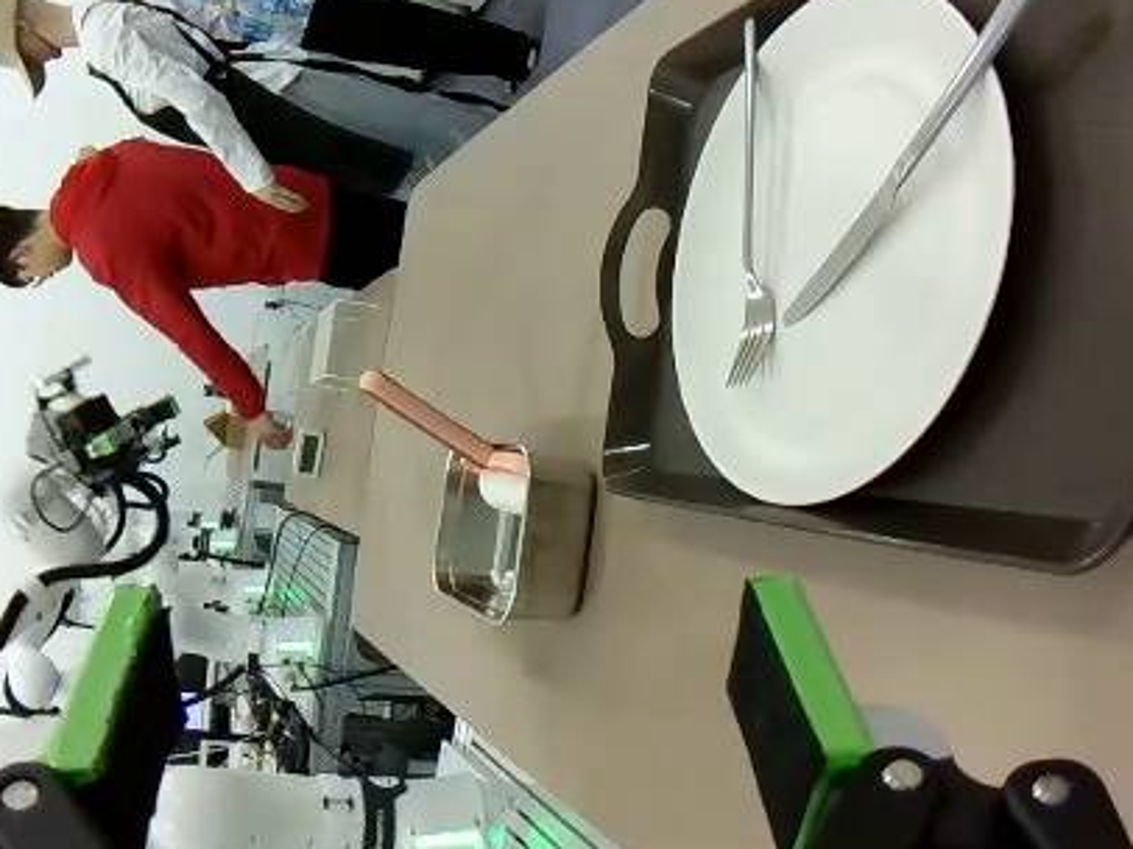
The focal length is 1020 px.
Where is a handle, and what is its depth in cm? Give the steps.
Position in the image: (375, 384)
Opposite edges: (362, 376), (490, 461)
Size in the image = √((490 − 362)² + (461 − 376)²) = 154 px
Actual size ≈ 11.0 cm
Distance from the camera = focal length × actual size / size in the image = 1020 × 11.0 / 154 = 72.9 cm
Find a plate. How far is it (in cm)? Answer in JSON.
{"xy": [858, 62], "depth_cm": 46.3}
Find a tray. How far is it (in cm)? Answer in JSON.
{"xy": [1025, 476], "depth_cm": 34.9}
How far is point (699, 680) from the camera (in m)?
0.54
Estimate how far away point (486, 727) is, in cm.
80.2
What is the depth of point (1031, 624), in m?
0.33
